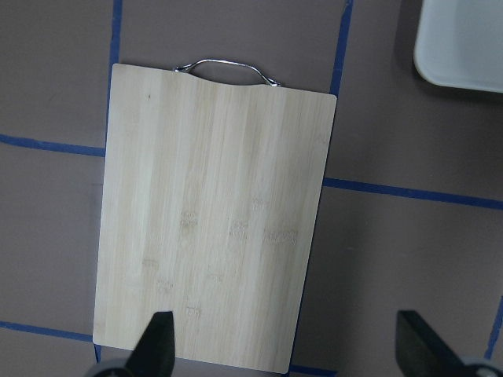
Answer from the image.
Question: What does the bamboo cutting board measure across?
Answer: 0.240 metres.

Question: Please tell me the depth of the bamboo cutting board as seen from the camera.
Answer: 0.397 metres.

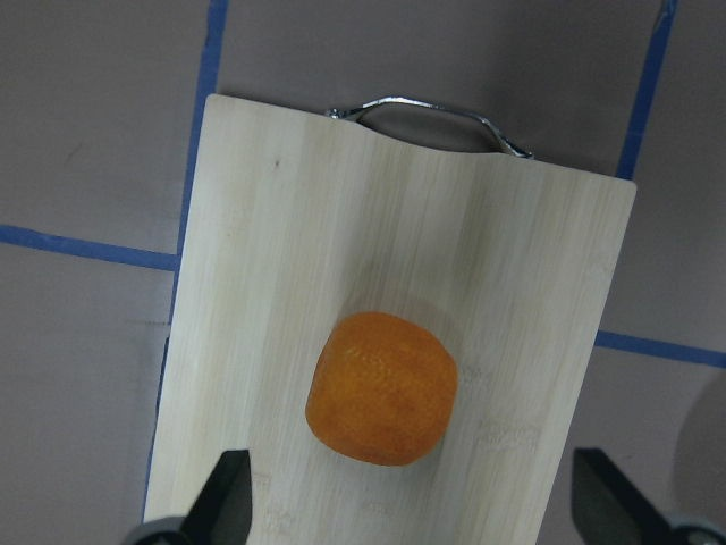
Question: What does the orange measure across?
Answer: 0.060 metres.

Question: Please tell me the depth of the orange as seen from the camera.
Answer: 0.207 metres.

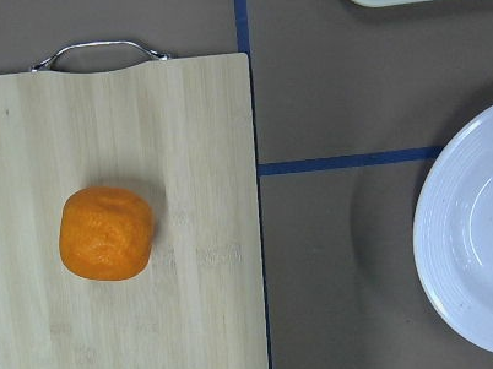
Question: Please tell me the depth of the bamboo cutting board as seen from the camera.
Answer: 0.499 metres.

